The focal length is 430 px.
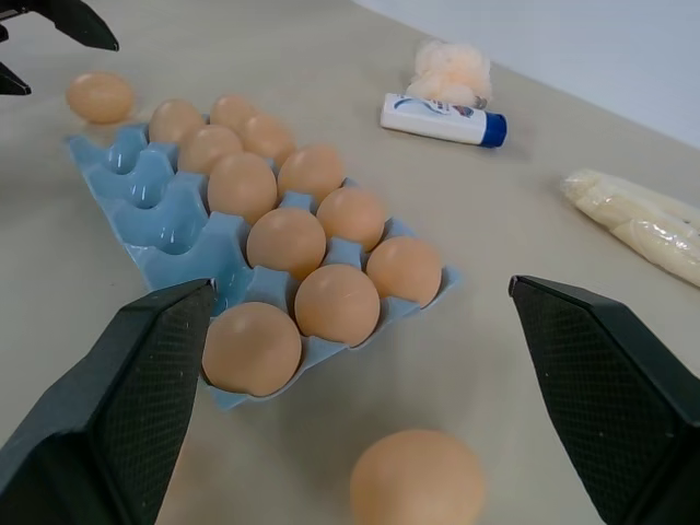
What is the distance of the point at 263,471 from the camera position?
158 millimetres

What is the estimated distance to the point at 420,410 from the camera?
0.595 ft

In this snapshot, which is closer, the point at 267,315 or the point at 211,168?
the point at 267,315

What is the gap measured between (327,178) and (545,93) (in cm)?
34.6

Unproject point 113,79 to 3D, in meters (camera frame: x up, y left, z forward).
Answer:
(0.134, 0.170, 0.315)

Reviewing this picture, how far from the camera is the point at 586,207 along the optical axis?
11.62 inches

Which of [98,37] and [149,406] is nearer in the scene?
[149,406]

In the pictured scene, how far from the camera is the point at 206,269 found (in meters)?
0.198

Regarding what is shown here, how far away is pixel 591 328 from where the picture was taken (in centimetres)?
7.2

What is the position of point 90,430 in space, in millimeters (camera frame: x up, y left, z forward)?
(-21, 32, 54)

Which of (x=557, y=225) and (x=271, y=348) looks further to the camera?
(x=557, y=225)

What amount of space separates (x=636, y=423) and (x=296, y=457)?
0.421 feet

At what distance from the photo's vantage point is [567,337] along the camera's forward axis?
80 millimetres

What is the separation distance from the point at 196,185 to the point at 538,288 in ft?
0.610

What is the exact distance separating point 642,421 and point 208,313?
85 millimetres

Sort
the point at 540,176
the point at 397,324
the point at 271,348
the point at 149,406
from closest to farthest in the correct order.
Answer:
the point at 149,406
the point at 271,348
the point at 397,324
the point at 540,176

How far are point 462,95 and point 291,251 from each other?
10.42 inches

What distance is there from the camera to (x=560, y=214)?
30.3cm

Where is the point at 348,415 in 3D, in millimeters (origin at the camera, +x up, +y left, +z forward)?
(-64, -2, 179)

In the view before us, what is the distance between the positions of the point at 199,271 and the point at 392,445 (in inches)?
4.42

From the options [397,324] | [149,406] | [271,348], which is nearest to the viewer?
[149,406]

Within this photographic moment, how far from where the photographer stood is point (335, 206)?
0.220 metres

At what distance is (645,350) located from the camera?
65 mm
